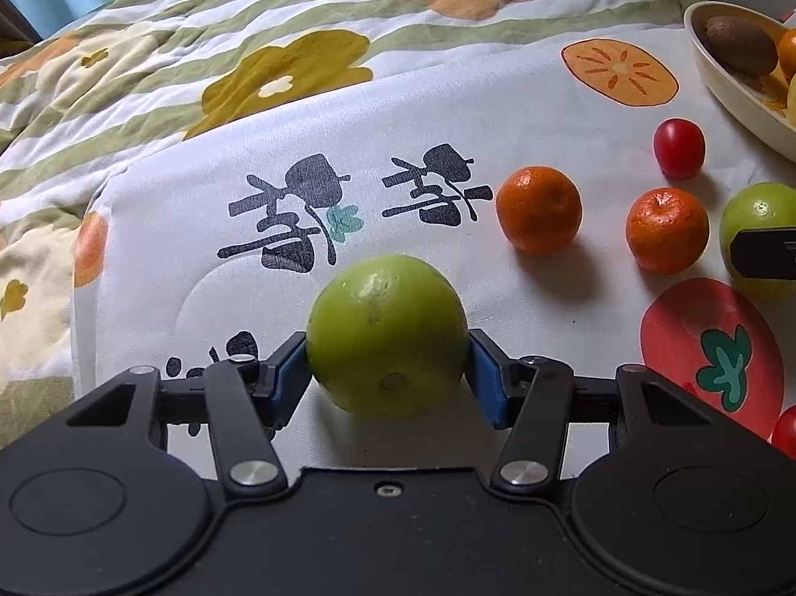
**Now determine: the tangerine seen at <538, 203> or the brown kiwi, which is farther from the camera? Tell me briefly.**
The brown kiwi sits farther back.

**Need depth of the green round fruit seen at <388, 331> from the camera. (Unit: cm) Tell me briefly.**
Its depth is about 11.9 cm.

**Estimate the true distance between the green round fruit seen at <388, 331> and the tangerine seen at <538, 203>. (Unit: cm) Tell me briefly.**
Estimated: 8.8 cm.

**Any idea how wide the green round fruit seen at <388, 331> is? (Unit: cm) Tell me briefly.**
roughly 4.6 cm

